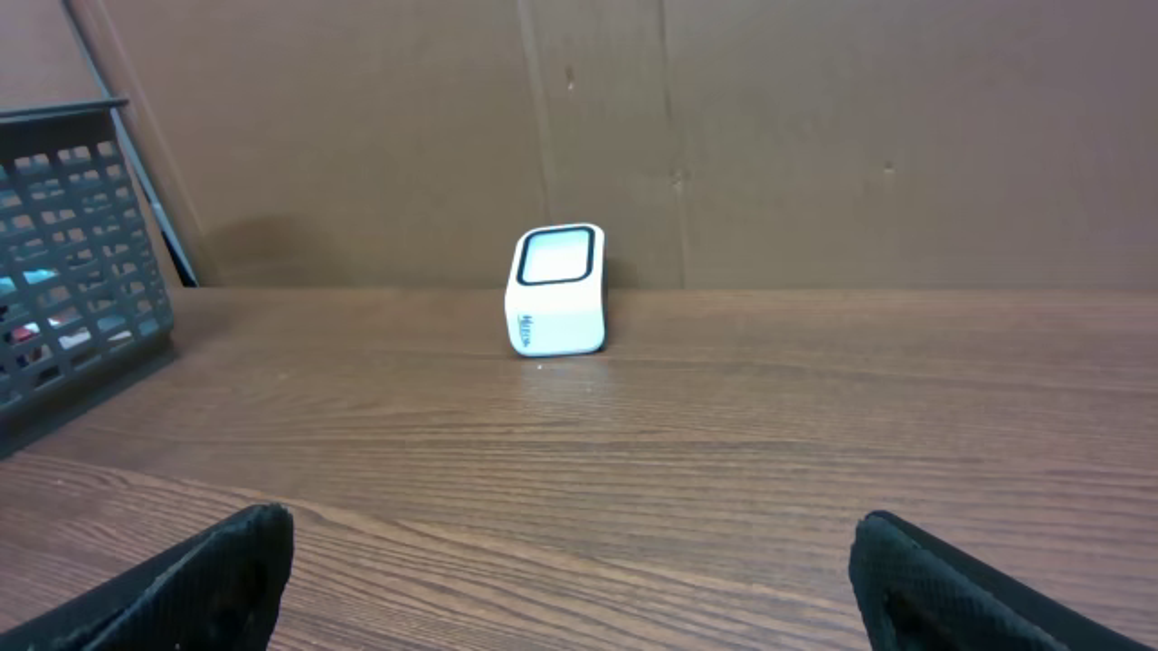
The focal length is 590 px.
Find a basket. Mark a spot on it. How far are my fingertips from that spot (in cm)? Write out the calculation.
Where the fingertips would meet: at (572, 538), depth ≈ 9.5 cm
Basket: at (85, 310), depth ≈ 57.5 cm
Forward = object depth − fingertip depth = 57.5 − 9.5 = 48.0 cm
Right of the fingertips ≈ -48.3 cm
Down from the fingertips ≈ -4.8 cm
Distance = √(forward² + right² + down²) = √(48.0² + (-48.3)² + (-4.8)²) = 68.3 cm
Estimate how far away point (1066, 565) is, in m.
0.278
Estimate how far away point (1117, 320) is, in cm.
45.8
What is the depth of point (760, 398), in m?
0.437
